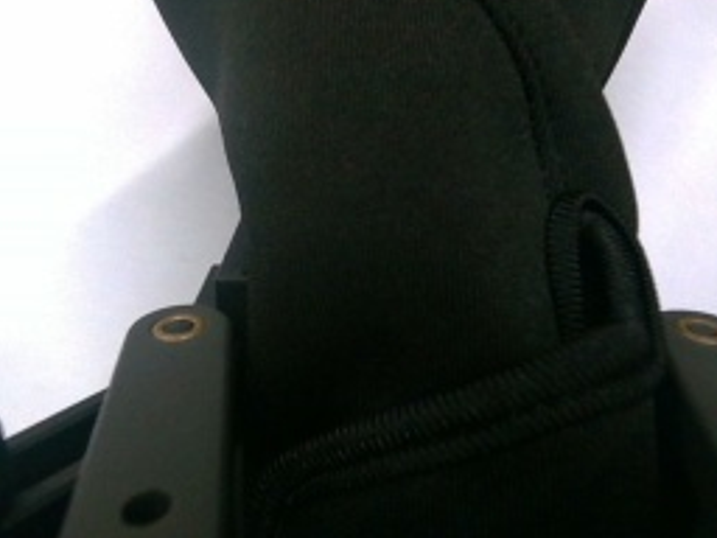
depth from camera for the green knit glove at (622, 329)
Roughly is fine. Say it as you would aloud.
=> can't see any green knit glove
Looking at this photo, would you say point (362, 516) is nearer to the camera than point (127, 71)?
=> yes
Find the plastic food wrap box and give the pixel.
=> not in view
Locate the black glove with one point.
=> (404, 194)
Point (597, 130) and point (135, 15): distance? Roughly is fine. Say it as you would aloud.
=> six inches
